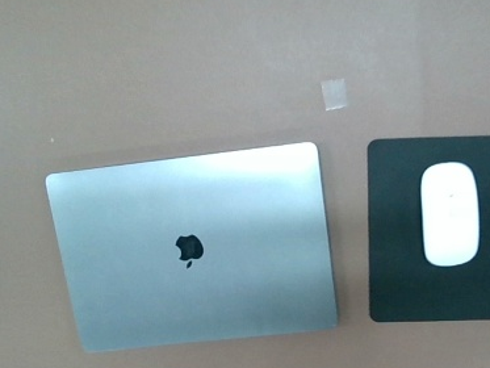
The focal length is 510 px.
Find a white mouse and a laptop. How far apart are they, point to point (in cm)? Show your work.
White mouse: at (449, 185), depth ~ 55.1 cm
Laptop: at (192, 249), depth ~ 56.6 cm
Gap across the image ~ 29.0 cm
Depth gap = 56.6 - 55.1 = 1.5 cm
Total distance = sqrt(gap across the image**2 + depth gap**2) = sqrt(29.0**2 + 1.5**2) = 29.0 cm
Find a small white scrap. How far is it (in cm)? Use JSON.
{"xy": [335, 97], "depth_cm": 53.9}
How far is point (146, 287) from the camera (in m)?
0.578
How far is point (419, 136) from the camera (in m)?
0.544
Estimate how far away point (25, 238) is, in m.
0.581
